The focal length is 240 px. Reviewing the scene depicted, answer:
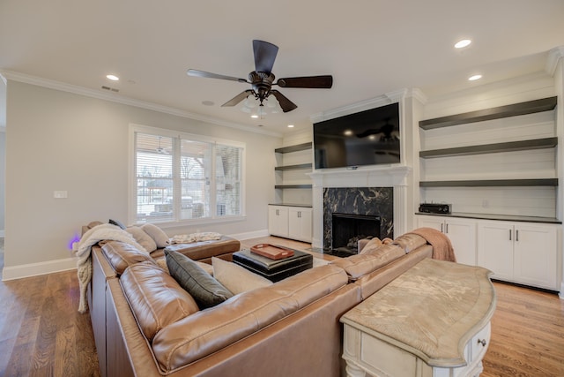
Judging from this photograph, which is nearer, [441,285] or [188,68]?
[441,285]

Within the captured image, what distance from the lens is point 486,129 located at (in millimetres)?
3723

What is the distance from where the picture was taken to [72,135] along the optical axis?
374 cm

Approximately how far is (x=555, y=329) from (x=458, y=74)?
308 cm

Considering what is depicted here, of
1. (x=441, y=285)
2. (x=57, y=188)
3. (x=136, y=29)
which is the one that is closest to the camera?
(x=441, y=285)

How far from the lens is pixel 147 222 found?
4469 mm

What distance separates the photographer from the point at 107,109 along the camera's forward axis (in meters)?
4.04

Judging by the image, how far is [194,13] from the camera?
223cm

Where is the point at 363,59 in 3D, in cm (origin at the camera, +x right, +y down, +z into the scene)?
(102, -161, 302)

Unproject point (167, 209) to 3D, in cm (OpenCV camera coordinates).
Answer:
(-225, 42, 474)

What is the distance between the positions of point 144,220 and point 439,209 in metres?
5.02

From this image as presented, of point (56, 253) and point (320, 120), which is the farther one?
point (320, 120)

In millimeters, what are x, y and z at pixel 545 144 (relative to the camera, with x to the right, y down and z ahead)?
(3435, -575, 3145)

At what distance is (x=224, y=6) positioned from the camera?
2.15 metres

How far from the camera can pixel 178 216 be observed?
4.84 metres

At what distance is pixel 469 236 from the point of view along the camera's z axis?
3.42 m

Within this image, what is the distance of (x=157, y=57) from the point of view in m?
2.96

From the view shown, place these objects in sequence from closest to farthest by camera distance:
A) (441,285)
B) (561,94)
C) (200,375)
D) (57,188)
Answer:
1. (200,375)
2. (441,285)
3. (561,94)
4. (57,188)

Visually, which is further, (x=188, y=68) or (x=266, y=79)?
(x=188, y=68)

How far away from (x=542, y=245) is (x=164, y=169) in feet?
19.2

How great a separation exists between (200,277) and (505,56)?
13.4 feet

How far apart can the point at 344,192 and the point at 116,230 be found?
376cm

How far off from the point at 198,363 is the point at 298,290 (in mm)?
504
